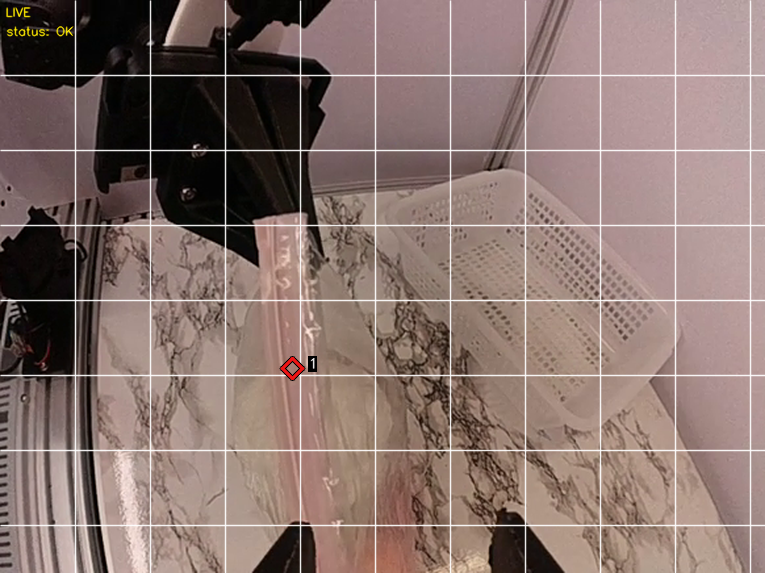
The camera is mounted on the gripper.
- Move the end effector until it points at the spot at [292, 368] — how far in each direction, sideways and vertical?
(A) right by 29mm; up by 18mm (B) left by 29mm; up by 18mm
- B
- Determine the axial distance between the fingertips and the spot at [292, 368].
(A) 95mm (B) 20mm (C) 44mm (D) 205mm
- C
